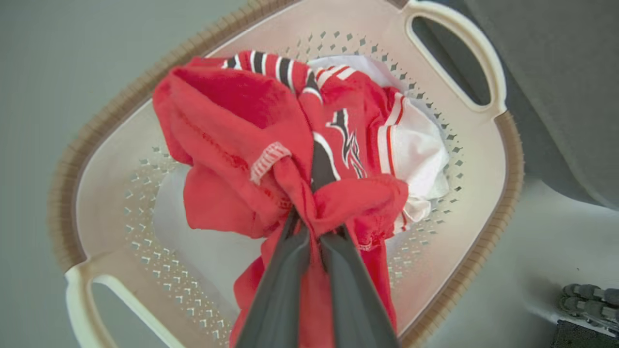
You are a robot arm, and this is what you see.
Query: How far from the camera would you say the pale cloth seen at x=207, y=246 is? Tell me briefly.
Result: 8.7in or so.
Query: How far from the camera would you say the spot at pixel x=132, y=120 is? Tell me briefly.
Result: 5.9in or so.
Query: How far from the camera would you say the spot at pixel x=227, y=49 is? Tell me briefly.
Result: 6.6in or so.
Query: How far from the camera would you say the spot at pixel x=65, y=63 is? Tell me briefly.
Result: 10.7in or so.
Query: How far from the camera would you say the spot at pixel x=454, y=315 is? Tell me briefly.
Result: 12.9in or so.
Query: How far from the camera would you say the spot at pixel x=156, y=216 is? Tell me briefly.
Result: 8.2in or so.
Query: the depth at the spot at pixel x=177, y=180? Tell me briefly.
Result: It's 8.6in away.
